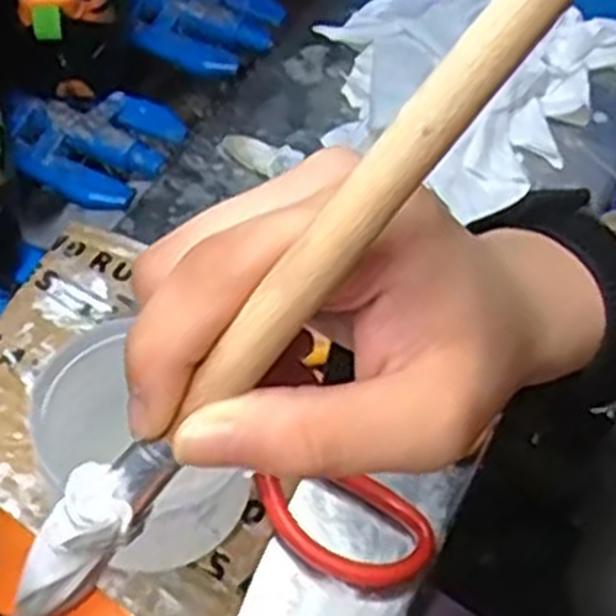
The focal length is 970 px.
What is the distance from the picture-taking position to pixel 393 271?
19.5cm

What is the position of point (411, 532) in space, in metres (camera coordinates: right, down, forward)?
(0.049, 0.105, 0.454)

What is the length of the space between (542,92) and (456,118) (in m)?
0.51

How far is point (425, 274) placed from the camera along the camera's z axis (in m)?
0.20

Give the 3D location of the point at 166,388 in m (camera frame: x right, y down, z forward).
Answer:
(-0.028, 0.016, 0.193)

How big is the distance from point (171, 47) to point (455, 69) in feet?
1.90

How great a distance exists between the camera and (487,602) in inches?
49.11

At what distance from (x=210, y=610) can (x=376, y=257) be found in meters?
0.28

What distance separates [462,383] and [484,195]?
1.322 feet

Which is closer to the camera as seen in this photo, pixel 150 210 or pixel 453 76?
pixel 453 76

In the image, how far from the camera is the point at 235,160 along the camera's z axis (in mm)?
585

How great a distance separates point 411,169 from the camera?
16.6cm

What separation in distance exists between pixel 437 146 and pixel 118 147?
19.45 inches

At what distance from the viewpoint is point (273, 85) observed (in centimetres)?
63.1

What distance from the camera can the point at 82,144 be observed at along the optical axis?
2.072 ft

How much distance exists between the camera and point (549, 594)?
122.1 cm

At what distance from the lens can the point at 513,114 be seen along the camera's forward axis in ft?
2.04

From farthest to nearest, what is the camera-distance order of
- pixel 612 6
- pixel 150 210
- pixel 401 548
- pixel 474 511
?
pixel 474 511
pixel 612 6
pixel 150 210
pixel 401 548

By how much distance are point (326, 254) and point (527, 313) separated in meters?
0.07

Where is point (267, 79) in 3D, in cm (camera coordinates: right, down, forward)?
(-2.7, -15.0, 63.4)

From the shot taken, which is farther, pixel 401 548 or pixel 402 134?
pixel 401 548

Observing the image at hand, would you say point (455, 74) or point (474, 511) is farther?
point (474, 511)

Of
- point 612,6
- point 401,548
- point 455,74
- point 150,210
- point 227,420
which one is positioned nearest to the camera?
point 455,74
